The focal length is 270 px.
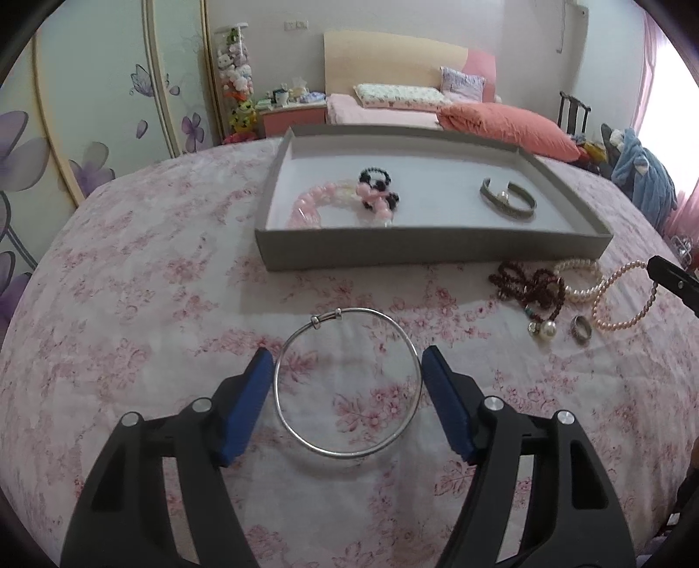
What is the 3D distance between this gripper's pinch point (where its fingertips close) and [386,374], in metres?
0.022

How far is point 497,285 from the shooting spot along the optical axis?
16.3 cm

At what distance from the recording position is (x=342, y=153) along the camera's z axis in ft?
0.955

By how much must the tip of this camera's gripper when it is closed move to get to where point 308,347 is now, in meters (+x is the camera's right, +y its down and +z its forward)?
(-0.021, -0.001, 0.010)

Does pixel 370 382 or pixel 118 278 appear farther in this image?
pixel 118 278

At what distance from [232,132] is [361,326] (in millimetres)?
2169

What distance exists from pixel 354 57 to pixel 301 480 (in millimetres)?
2269

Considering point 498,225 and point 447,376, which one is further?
point 498,225

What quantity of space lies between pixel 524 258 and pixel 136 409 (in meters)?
0.291

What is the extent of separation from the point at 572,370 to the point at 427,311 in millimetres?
113

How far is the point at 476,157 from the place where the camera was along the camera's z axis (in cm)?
30.6

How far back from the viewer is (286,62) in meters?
1.484

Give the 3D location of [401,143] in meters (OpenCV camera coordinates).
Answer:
(0.066, -0.176, 0.298)

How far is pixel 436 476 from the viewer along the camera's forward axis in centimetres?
9.6

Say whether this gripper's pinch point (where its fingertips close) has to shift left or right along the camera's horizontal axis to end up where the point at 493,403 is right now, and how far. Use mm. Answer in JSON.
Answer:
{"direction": "right", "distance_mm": 43}

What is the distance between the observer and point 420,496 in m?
0.090

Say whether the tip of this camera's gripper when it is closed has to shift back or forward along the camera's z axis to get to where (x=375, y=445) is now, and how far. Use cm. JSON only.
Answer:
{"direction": "back", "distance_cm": 2.3}

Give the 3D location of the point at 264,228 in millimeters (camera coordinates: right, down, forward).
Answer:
(-53, -35, 160)

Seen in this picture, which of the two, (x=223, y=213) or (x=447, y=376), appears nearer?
(x=447, y=376)

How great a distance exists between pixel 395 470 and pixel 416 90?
84.84 inches

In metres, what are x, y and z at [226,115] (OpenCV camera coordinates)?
(-0.949, -1.316, 1.615)

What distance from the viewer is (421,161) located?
28.8 cm

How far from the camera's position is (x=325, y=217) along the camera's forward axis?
0.209 meters

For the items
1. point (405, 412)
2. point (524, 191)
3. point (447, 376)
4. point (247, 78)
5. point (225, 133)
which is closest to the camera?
point (447, 376)

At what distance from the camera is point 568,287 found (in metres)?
0.159

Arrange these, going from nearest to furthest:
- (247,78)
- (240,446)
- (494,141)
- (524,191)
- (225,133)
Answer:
1. (240,446)
2. (524,191)
3. (494,141)
4. (247,78)
5. (225,133)

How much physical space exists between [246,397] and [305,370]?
0.180 feet
